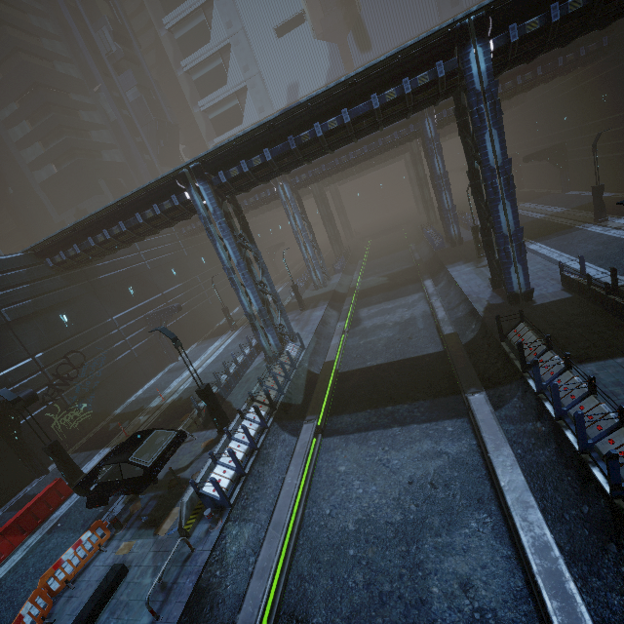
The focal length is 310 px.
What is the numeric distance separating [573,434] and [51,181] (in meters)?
61.3

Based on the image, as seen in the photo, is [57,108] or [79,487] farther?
[57,108]

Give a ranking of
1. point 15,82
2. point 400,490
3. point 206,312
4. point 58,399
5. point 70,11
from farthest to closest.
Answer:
point 70,11, point 15,82, point 206,312, point 58,399, point 400,490

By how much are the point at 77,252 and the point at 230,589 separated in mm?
20152

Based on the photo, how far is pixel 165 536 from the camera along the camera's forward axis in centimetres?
1016

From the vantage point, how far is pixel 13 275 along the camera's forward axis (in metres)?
18.9

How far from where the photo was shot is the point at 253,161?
15414 millimetres

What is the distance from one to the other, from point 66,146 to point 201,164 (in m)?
39.7

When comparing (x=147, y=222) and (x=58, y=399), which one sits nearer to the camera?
(x=147, y=222)

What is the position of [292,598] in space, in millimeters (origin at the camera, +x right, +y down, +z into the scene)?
(-497, 7474, 8148)

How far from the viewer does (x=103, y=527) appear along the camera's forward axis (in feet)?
35.2

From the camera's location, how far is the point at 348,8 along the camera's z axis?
65.0 meters

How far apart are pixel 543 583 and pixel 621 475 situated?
2819 millimetres

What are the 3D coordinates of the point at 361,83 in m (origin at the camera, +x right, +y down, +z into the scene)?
(2.07, -9.60, 13.09)

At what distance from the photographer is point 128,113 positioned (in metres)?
49.9

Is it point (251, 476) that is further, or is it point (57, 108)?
point (57, 108)

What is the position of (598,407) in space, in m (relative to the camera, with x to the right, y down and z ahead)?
(7.26, 2.41, 7.91)

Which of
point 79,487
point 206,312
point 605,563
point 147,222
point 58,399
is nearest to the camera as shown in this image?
point 605,563

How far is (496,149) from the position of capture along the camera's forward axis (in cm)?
1312

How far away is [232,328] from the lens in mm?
30609

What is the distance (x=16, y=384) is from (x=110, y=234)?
10.0 meters

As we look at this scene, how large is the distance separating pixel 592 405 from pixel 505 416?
117 inches

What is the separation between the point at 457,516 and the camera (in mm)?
8492
